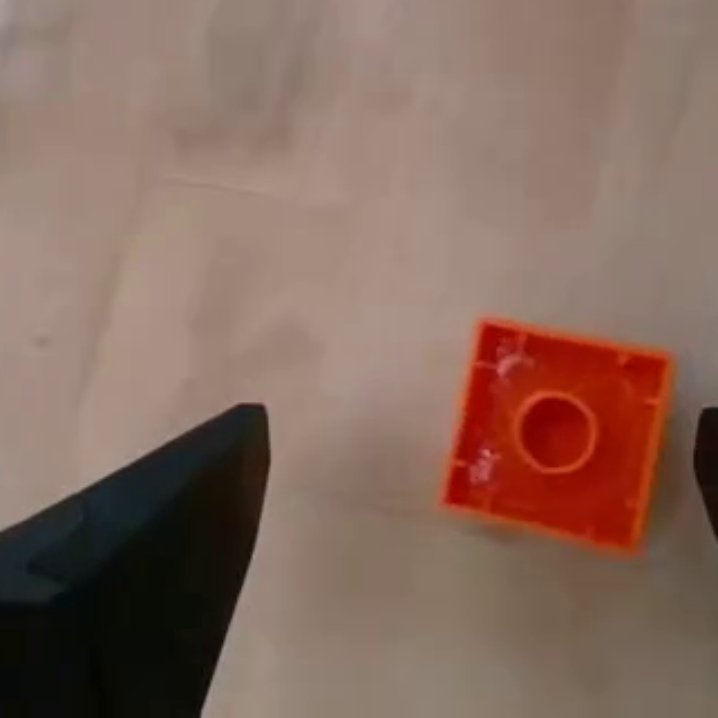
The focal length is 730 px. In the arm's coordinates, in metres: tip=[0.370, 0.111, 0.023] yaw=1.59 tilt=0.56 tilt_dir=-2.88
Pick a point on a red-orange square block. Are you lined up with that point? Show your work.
Red-orange square block: pixel (567, 392)
Spot straight below the gripper: (493, 450)
Gap right in the image ≈ 0.012 m
Gap up in the image ≈ 0.009 m
Image right, in the arm's axes = (cos(yaw), sin(yaw)) = (cos(1.59), sin(1.59)) = (-0.019, 1.000)
Image up, in the arm's axes = (-sin(yaw), cos(yaw)) = (-1.000, -0.019)
Move = gap right × image right + gap up × image up = 0.012 × (-0.019, 1.000) + 0.009 × (-1.000, -0.019) = (-0.009, 0.012) m
Goal = tip + move = (0.370, 0.111) + (-0.009, 0.012) = (0.361, 0.123) m
Length of the move = √((-0.009)² + 0.012²) = 0.015 m
Lined up (within 0.02 m)? 0.015 < 0.02, so yes
